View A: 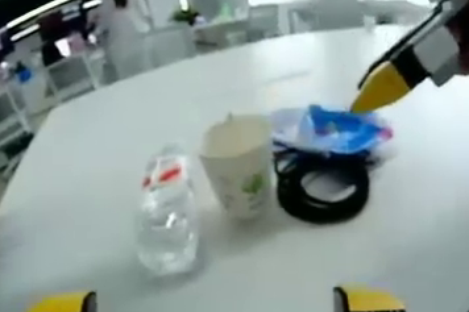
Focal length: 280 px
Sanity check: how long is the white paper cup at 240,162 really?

0.101 m

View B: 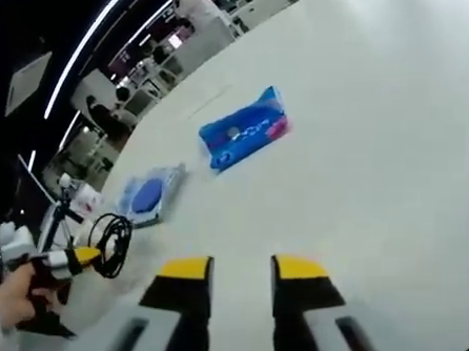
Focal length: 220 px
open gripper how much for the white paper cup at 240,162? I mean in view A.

0.057 m

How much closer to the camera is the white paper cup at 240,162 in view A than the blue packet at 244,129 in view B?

0.093 m

